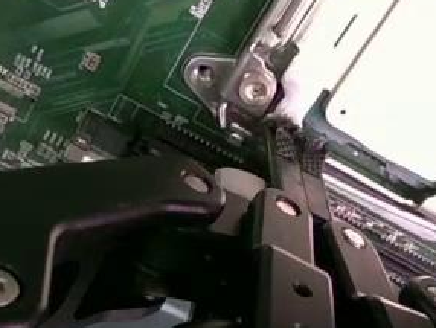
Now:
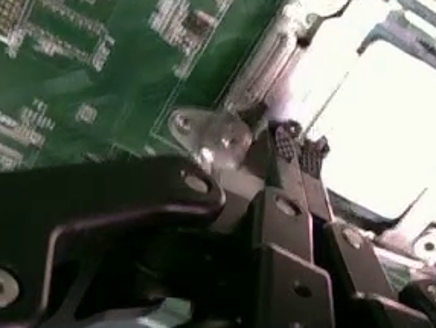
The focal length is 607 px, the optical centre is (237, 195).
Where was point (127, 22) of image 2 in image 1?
out of view
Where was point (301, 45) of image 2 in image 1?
out of view
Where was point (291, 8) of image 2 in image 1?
out of view
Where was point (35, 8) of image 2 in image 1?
out of view
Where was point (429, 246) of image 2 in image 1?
out of view
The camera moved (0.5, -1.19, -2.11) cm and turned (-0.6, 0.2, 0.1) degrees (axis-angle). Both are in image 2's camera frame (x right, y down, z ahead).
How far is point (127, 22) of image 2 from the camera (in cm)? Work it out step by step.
In image 1: out of view, so can't triangulate
Estimated depth ≈ 15.7 cm
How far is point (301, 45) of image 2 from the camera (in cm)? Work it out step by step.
In image 1: out of view, so can't triangulate
Estimated depth ≈ 15.4 cm
